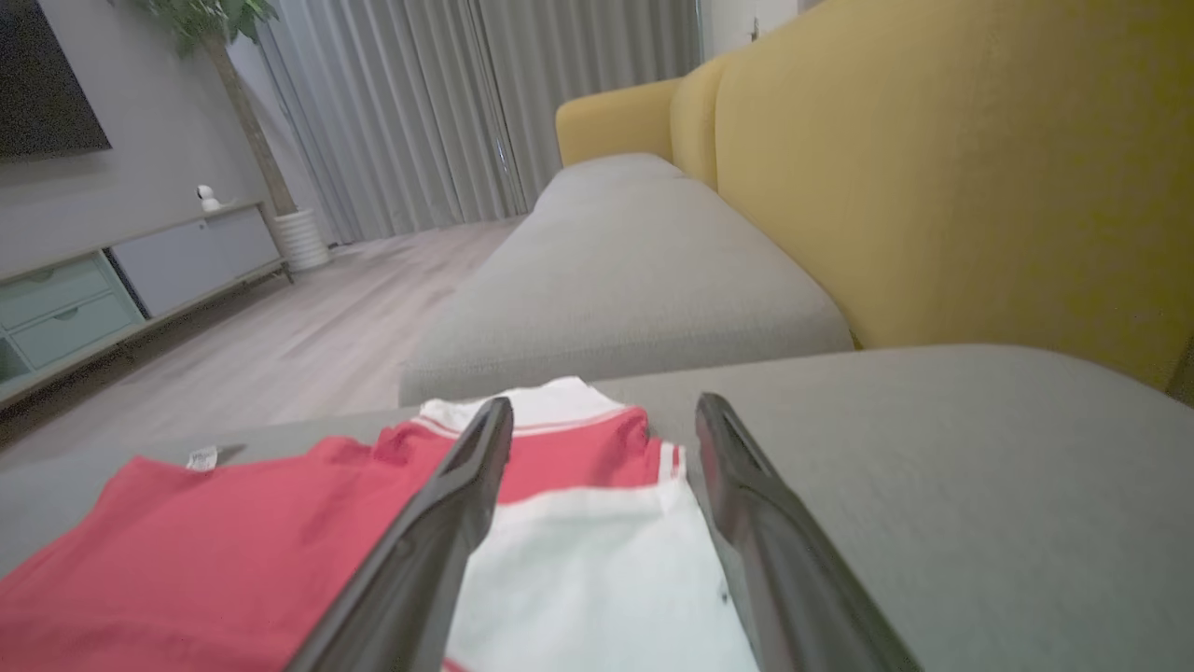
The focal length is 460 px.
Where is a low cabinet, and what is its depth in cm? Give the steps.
Location: (141, 271)
Edges: (101, 246), (142, 330)
Apparent size = √((142 - 101)² + (330 - 246)²) = 93 px
Real size ≈ 35.0 cm
Distance = focal length × real size / apparent size = 460 × 35.0 / 93 = 173.1 cm
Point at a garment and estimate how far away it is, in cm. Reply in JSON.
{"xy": [232, 540], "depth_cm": 24.9}
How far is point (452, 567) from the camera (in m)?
0.07
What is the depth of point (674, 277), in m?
0.59
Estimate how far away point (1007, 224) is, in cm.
39.2
